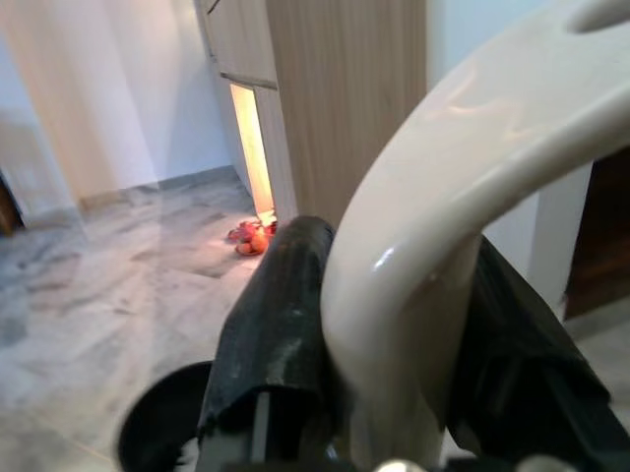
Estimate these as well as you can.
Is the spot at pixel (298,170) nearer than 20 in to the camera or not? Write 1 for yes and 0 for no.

0

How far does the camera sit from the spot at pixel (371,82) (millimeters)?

About 1053 mm.

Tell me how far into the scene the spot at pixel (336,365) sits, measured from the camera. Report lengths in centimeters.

About 6.2 cm.

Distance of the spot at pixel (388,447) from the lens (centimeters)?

About 6.8 cm.

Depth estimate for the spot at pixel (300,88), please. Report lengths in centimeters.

About 101.1 cm.

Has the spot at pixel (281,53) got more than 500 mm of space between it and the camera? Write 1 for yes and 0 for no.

1

